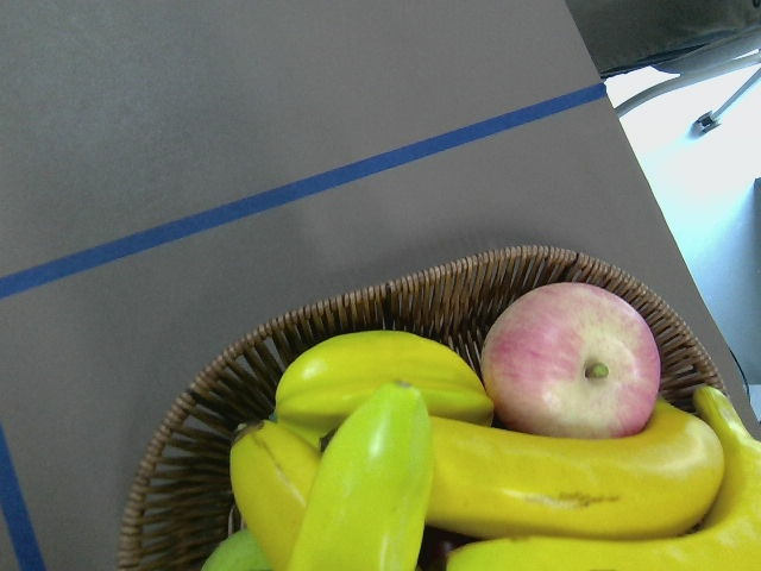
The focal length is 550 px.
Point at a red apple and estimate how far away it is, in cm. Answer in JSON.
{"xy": [568, 356], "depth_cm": 24.4}
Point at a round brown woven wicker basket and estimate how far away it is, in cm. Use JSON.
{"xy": [175, 520], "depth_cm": 25.2}
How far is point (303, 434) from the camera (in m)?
0.230
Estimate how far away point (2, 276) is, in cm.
27.7
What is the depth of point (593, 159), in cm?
35.7
